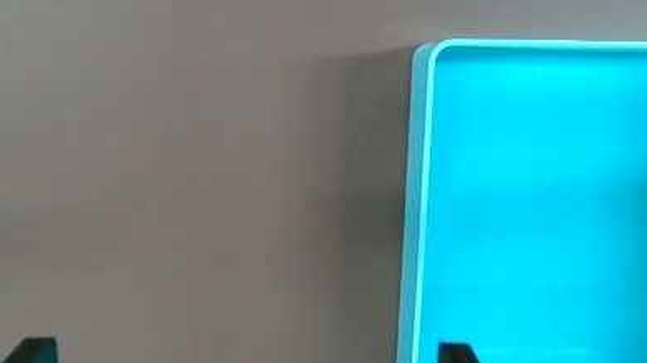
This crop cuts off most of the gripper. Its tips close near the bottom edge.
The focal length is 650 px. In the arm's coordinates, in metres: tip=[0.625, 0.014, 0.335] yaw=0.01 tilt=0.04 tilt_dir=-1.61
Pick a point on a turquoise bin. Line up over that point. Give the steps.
Turquoise bin: pixel (601, 187)
Spot straight below the gripper: (278, 130)
Gap right in the image ≈ 0.254 m
Gap up in the image ≈ -0.050 m
Image right, in the arm's axes = (cos(yaw), sin(yaw)) = (cos(0.01), sin(0.01)) = (1.000, 0.010)
Image up, in the arm's axes = (-sin(yaw), cos(yaw)) = (-0.010, 1.000)
Move = gap right * image right + gap up * image up = 0.254 * (1.000, 0.010) + (-0.050) * (-0.010, 1.000) = (0.255, -0.047) m
Target = tip + move = (0.625, 0.014) + (0.255, -0.047) = (0.880, -0.033) m
Length of the move = sqrt(0.255^2 + (-0.047)^2) = 0.259 m
Lined up before moving (within 0.02 m)? 0.259 >= 0.02, so no
